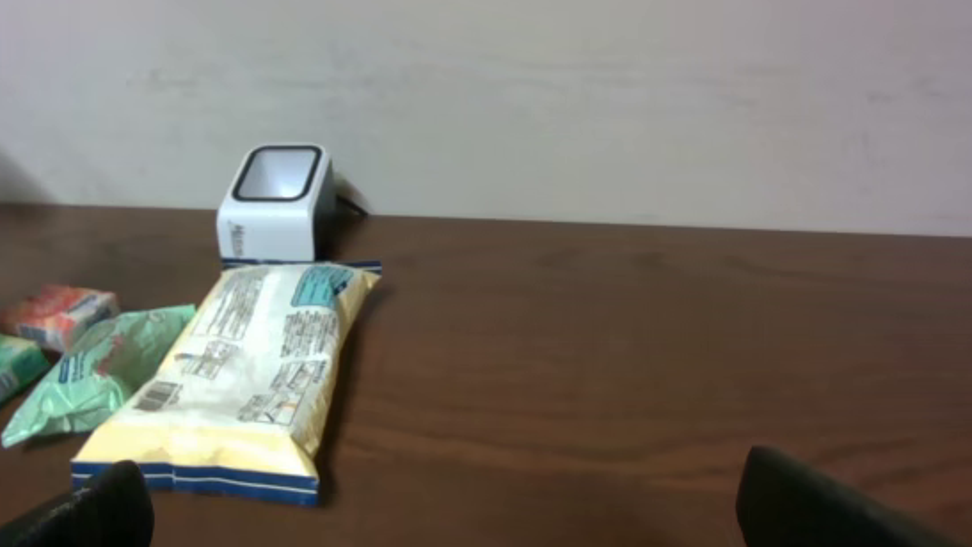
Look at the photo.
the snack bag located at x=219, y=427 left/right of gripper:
left
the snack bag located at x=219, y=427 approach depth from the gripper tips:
17.4 centimeters
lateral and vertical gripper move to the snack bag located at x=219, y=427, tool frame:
left 11.4 centimeters, down 11.5 centimeters
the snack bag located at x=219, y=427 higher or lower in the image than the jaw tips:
higher
